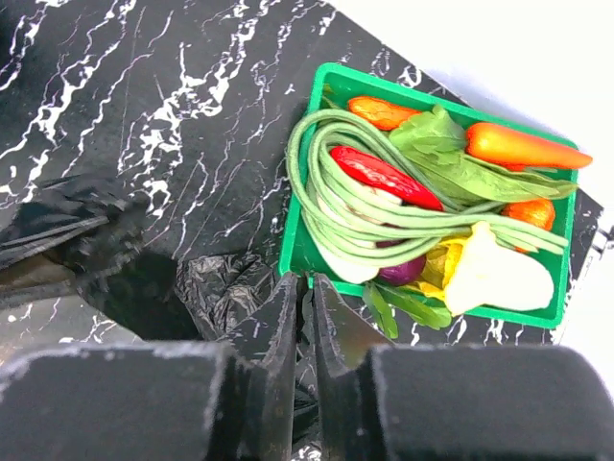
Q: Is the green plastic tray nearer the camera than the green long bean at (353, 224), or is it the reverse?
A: the green long bean
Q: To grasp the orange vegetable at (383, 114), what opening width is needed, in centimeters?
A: 3.2 cm
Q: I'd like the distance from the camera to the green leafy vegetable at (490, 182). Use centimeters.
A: 44.2 cm
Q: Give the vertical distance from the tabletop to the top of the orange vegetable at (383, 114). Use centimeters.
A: 5.5 cm
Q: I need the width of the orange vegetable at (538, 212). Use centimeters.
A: 2.9 cm
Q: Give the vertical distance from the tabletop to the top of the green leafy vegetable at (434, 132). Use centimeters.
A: 8.5 cm
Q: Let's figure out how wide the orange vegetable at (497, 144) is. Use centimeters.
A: 3.6 cm
